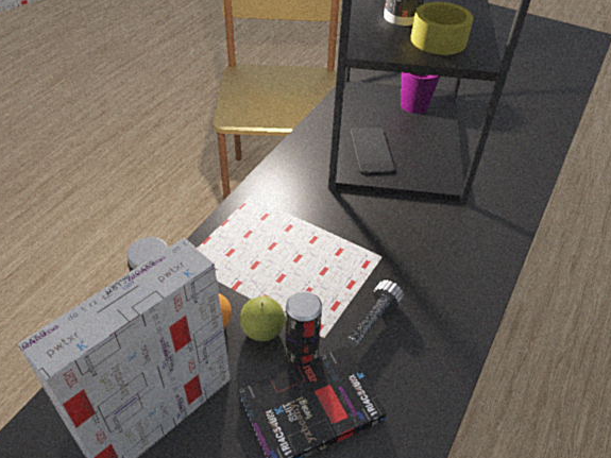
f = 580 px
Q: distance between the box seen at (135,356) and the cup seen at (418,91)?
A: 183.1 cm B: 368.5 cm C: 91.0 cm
C
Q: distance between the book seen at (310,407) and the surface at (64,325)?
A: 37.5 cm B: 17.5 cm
A
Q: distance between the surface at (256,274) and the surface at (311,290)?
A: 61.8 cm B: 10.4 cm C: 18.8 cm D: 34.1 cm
B
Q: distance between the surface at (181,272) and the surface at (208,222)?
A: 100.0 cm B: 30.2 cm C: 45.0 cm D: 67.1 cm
C
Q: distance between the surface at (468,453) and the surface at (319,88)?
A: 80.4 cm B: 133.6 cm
B
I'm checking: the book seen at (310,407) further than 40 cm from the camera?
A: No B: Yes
B
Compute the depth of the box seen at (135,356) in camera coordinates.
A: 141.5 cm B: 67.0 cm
B
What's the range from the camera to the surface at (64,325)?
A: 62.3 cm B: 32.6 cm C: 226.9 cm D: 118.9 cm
A
